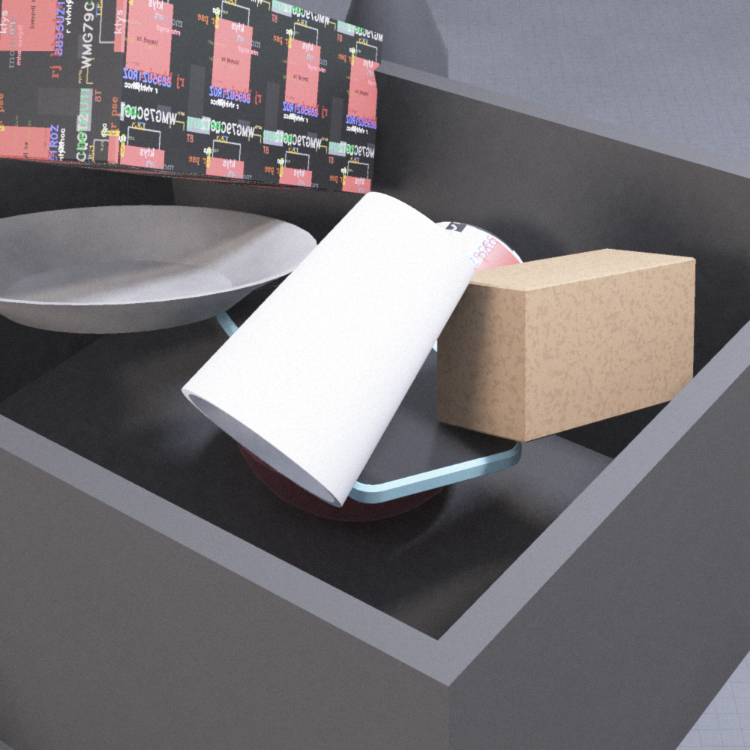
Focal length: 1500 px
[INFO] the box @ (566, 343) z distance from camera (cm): 53.8
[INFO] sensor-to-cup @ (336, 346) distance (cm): 49.3
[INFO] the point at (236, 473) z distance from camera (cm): 72.0
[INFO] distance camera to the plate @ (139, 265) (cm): 66.7
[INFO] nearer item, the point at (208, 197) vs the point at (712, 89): point at (208, 197)
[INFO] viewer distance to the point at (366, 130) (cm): 69.1
